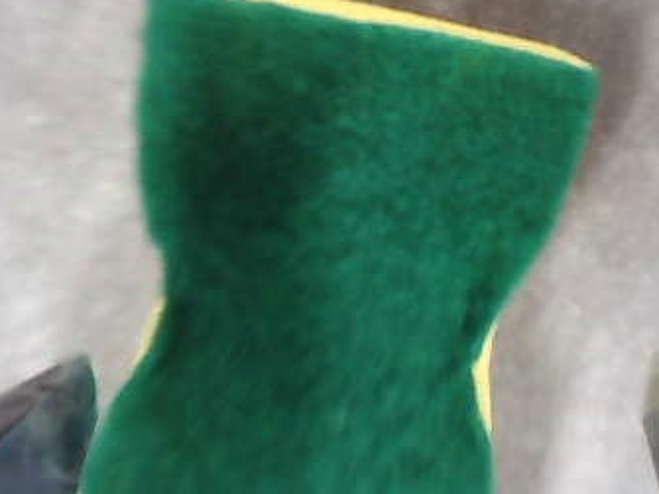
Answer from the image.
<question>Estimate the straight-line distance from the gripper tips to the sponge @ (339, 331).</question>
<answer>Roughly 9 mm.</answer>
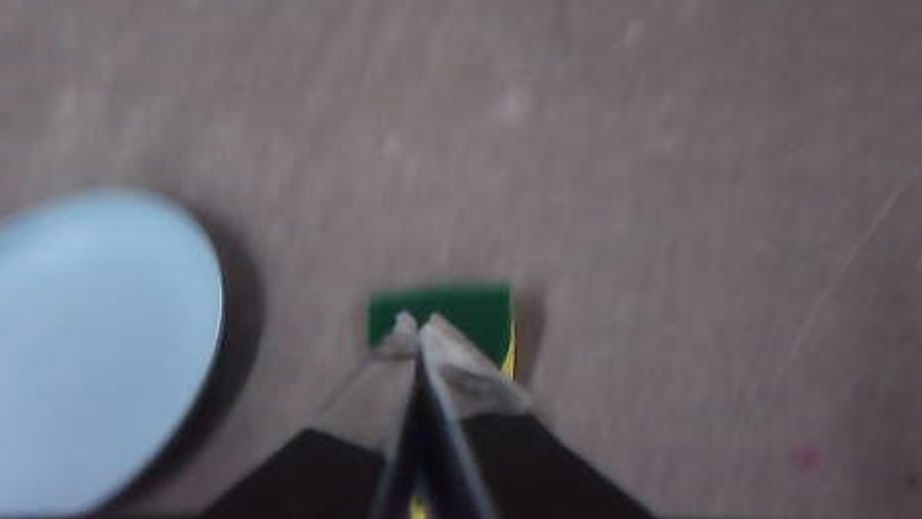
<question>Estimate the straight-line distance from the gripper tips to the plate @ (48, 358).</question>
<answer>Roughly 407 mm.</answer>
